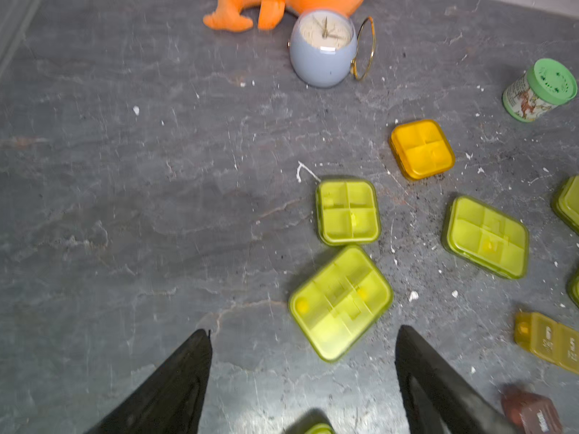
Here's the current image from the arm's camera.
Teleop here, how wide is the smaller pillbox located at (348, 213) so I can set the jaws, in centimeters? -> 6.8 centimeters
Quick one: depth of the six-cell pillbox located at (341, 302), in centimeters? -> 23.2 centimeters
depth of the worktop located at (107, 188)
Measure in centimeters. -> 25.1 centimeters
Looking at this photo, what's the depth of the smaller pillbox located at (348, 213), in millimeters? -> 262 millimeters
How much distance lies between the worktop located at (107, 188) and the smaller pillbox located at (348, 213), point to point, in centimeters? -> 25.3 centimeters
